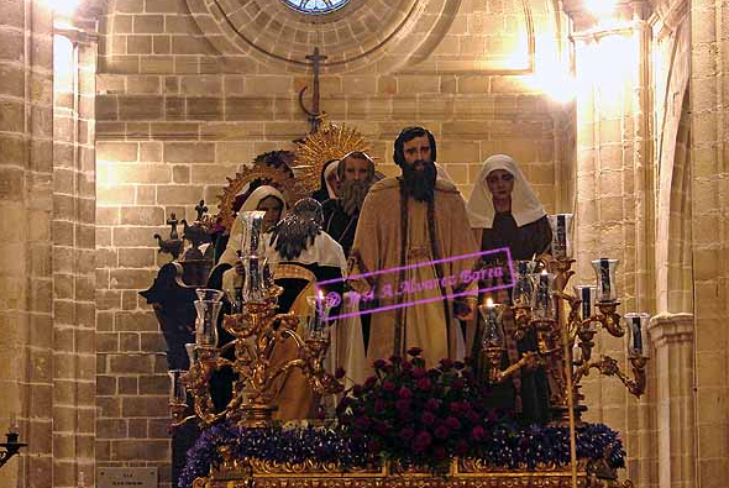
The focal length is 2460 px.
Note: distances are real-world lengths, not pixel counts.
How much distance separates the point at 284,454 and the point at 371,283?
1606mm

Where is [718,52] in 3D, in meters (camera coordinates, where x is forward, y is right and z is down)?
(17.88, 2.57, -1.39)

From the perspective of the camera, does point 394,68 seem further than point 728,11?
Yes

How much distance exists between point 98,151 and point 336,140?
123 inches

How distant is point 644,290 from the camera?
23.7 metres

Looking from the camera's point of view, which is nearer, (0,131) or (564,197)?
(0,131)

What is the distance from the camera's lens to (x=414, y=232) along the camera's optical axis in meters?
17.4

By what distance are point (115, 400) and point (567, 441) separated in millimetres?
11796

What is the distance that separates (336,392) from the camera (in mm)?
16344

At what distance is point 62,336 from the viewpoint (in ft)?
76.3

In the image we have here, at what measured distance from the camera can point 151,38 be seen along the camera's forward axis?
92.5 ft

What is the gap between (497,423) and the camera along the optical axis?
53.6 feet

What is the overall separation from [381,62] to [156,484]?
18.2 ft

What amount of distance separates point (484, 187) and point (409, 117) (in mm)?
10056

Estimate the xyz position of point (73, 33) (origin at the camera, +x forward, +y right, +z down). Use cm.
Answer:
(2470, -292, -211)

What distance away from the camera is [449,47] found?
28.4 metres

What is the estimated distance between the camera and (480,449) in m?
16.2

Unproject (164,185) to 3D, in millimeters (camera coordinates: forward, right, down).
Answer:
(27703, -2249, -654)

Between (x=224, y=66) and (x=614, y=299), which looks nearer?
(x=614, y=299)

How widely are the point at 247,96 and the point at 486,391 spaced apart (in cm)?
1207

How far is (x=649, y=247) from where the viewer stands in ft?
78.4
